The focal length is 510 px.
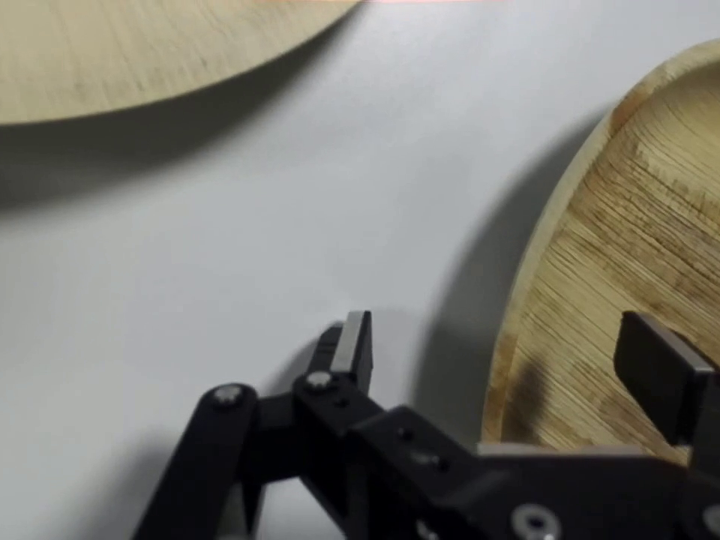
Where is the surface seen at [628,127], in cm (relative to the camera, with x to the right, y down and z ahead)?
(9.5, -5.1, 17.6)

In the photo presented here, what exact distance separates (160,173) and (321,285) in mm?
54

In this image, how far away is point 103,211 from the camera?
0.136m

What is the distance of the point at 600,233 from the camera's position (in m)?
0.182

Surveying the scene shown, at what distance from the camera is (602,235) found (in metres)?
0.182

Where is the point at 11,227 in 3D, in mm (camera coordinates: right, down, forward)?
(-84, -10, 129)

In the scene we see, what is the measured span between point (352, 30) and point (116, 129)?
0.072 m

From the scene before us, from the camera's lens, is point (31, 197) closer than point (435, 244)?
Yes

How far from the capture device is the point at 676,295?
0.197 metres

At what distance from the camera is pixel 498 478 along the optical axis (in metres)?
0.078

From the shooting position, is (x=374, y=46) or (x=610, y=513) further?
(x=374, y=46)

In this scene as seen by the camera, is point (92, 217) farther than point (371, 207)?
No

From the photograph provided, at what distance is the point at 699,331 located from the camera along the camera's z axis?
0.664 feet

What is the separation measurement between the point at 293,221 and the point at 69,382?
0.233 feet

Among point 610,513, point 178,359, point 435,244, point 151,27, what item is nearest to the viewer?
point 610,513

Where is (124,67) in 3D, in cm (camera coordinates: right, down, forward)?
(-5.1, -4.4, 11.6)

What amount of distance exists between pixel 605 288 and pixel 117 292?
0.525 ft

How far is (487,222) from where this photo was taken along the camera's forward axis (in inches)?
6.87

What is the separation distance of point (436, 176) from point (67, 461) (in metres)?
0.131

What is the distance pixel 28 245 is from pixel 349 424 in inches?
3.63

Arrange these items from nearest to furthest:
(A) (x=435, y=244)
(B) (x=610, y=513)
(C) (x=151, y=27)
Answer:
(B) (x=610, y=513), (C) (x=151, y=27), (A) (x=435, y=244)

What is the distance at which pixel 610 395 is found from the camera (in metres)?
0.188

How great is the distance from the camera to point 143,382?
0.463 feet
